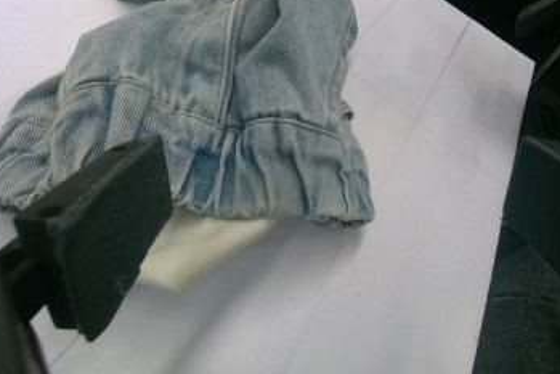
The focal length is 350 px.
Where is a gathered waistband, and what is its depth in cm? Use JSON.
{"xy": [273, 174], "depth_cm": 15.8}
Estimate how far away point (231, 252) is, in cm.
15.1
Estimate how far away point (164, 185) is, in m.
0.09
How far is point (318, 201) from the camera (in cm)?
17.1
